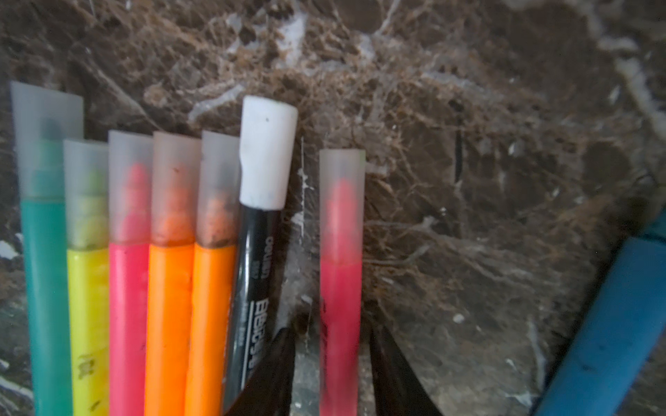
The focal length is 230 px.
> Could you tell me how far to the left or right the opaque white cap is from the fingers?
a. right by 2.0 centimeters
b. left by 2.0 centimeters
b
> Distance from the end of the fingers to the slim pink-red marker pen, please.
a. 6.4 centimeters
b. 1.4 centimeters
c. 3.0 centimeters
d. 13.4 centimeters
c
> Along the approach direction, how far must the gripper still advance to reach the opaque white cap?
0.8 centimeters
